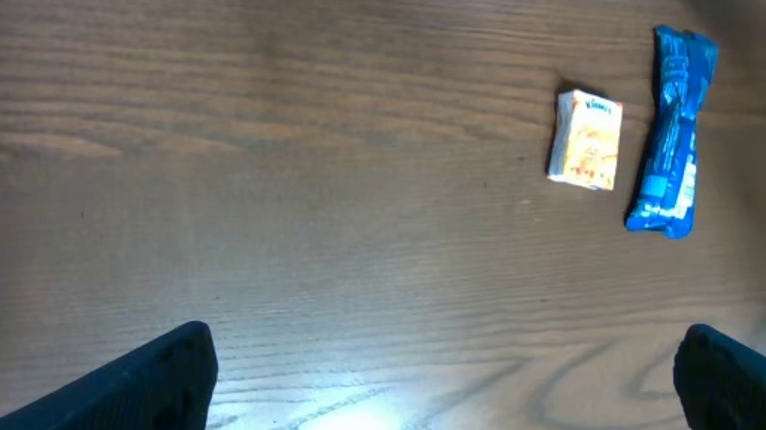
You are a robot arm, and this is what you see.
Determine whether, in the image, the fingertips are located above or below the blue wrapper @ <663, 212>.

The fingertips appear below the blue wrapper @ <663, 212> in the image.

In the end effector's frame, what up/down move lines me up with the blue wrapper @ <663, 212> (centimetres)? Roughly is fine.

You'd move 14 cm down.

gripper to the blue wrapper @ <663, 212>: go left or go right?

The answer is right.

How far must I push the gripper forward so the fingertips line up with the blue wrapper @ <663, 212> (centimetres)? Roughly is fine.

The blue wrapper @ <663, 212>: 30 cm.

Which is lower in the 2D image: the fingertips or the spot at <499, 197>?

In the 2D image, the fingertips appear lower than the spot at <499, 197>.

